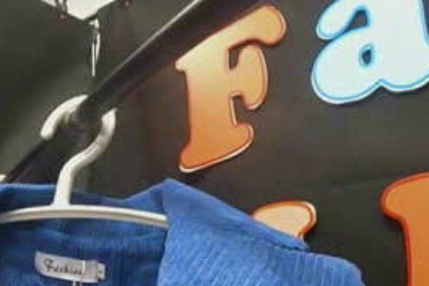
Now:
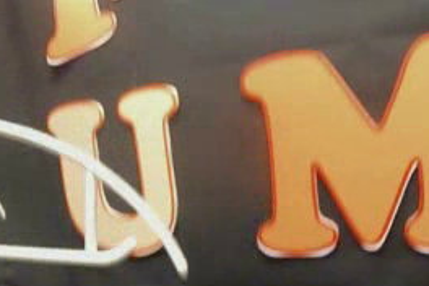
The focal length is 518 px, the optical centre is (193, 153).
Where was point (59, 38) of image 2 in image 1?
[193, 146]
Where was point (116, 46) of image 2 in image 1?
[251, 157]
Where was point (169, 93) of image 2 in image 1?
[306, 209]
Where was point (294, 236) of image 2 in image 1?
out of view
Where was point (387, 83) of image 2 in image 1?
out of view
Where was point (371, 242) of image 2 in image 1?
out of view
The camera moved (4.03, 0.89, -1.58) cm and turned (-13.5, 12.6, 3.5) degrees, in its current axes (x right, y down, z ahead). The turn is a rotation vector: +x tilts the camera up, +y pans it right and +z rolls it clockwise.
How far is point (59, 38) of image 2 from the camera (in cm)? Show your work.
In image 1: (193, 146)
Lens distortion: too large to triangulate
Depth by eye ≈ 106.4 cm
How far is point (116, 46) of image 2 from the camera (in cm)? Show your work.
In image 1: (251, 157)
Lens distortion: too large to triangulate
Depth by eye ≈ 96.5 cm
